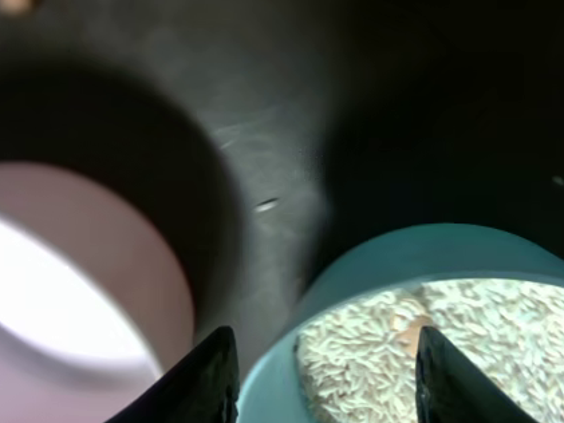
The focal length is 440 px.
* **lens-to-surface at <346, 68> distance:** 11.7 centimetres
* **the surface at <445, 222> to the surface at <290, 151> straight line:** 5.2 centimetres
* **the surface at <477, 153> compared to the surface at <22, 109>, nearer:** the surface at <477, 153>
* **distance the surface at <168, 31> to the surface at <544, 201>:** 11.8 centimetres
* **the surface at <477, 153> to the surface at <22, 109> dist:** 13.8 centimetres
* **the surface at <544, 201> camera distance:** 12.1 centimetres
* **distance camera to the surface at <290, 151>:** 13.0 centimetres
